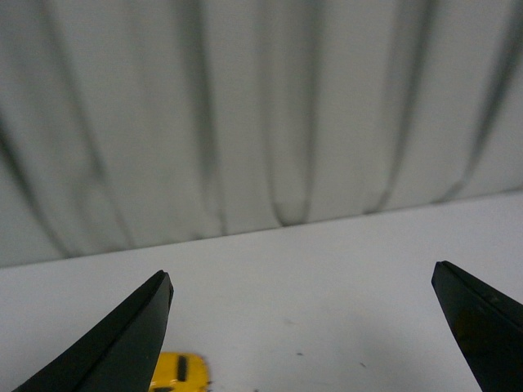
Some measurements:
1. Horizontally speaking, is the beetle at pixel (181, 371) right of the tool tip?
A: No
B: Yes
A
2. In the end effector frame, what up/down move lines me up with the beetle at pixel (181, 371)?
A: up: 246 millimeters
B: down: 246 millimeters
B
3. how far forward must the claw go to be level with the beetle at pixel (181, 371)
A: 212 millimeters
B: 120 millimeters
B
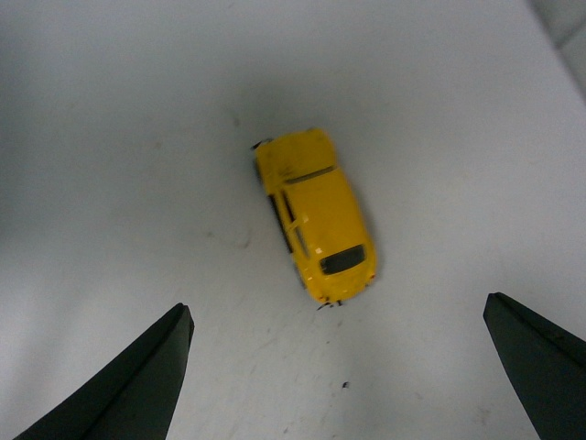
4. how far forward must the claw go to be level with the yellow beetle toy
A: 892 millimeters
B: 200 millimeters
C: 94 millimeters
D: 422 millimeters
C
